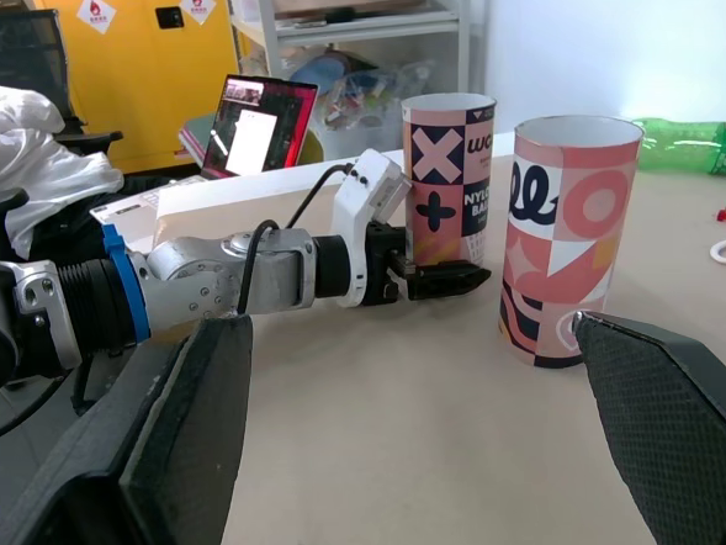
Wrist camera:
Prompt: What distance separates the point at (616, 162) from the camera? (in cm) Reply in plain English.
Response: That's 24.6 centimetres.

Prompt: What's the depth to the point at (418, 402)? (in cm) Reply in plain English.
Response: Estimated at 29.4 centimetres.

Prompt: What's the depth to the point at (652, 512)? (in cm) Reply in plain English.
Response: 7.4 centimetres, roughly.

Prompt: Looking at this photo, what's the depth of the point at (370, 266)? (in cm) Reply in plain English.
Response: I'd estimate 37.5 centimetres.

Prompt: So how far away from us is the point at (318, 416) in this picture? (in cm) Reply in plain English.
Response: The point at (318, 416) sits about 29.0 centimetres away.

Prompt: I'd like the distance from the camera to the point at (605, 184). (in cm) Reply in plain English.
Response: About 25.2 centimetres from the camera.

